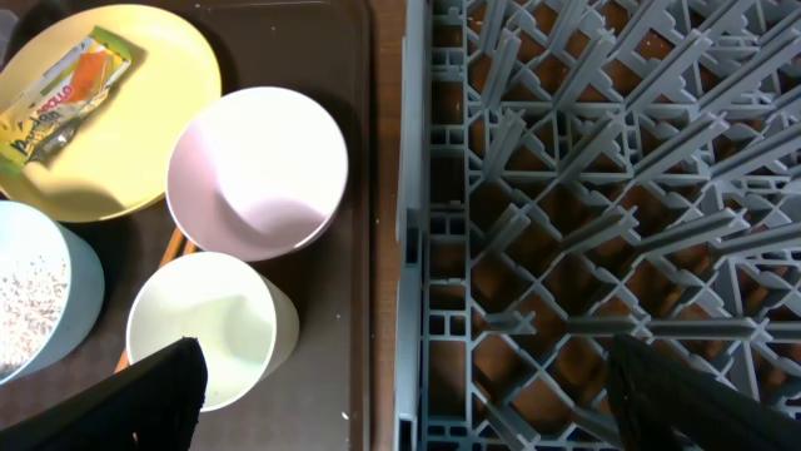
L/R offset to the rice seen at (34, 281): 25 centimeters to the left.
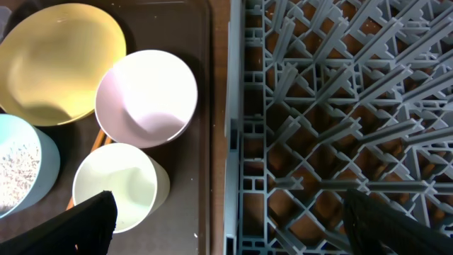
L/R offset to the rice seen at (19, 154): 25 centimeters to the left.
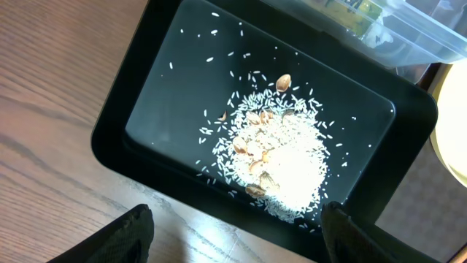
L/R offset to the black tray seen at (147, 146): 9 centimeters to the left.
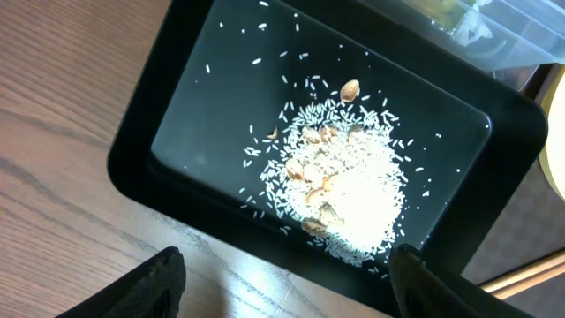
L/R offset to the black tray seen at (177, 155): 9 centimeters to the left.
